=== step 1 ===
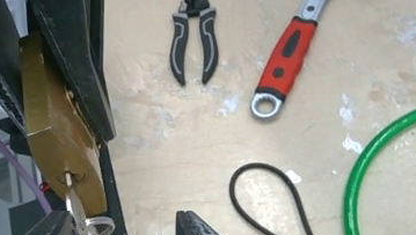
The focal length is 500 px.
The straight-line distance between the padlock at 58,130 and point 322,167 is 41.5 centimetres.
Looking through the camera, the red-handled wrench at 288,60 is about 57.8 centimetres away.
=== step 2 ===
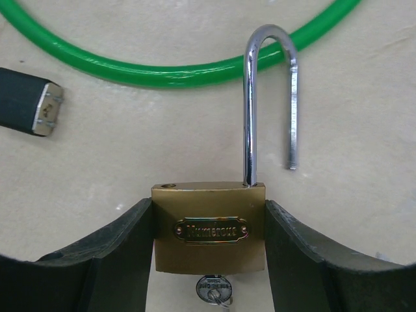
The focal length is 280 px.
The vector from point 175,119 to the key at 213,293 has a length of 10.4 centimetres.
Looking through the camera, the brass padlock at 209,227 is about 13.8 centimetres away.
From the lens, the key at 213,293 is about 15.5 centimetres away.
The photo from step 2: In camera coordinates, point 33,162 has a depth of 18.1 centimetres.
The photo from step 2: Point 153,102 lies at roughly 17.7 centimetres from the camera.
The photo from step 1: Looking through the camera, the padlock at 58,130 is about 14.8 centimetres away.
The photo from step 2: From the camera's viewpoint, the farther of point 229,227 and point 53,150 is point 53,150.
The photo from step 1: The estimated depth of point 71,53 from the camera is 16.0 centimetres.
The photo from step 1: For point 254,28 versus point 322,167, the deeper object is point 254,28.
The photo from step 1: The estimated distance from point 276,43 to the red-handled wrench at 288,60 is 4.0 centimetres.
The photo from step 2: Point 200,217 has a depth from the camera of 13.8 centimetres.
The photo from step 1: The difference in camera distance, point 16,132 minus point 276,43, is -12.9 centimetres.
